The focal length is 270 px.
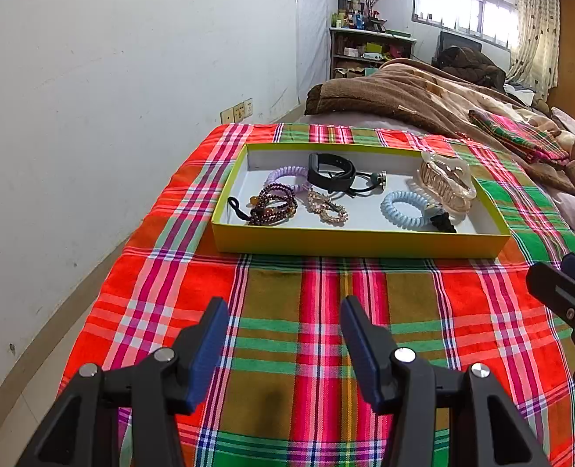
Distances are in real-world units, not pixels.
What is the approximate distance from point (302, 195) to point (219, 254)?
11.1 cm

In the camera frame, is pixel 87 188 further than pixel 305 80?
No

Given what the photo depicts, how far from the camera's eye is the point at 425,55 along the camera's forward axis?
6.152ft

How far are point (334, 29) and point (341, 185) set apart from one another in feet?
7.522

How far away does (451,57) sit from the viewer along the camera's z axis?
5.292 feet

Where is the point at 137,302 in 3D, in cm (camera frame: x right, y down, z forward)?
(-12.0, 5.6, 18.7)

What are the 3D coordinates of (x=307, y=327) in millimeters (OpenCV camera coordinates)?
(14, 66, 181)

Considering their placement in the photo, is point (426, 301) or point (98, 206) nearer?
point (426, 301)

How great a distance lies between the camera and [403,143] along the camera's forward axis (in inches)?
15.13

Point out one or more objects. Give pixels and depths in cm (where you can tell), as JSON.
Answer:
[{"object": "blue coil tie", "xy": [405, 210]}, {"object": "dark bead bracelet", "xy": [273, 207]}, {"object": "shallow yellow tray", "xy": [356, 244], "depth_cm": 21.1}, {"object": "white wall", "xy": [110, 84], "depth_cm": 58.9}, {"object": "pale bead bracelet", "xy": [325, 207]}, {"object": "black watch band", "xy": [330, 170]}]

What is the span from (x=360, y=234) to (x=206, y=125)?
1.040 metres

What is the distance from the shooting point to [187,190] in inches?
11.80

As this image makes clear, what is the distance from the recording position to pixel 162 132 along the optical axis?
85.3 cm

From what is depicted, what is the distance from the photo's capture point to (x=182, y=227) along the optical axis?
0.828 feet

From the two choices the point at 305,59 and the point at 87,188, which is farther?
the point at 305,59

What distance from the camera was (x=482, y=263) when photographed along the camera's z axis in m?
0.214

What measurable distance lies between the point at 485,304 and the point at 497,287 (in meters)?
0.029

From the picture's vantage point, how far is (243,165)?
1.023ft
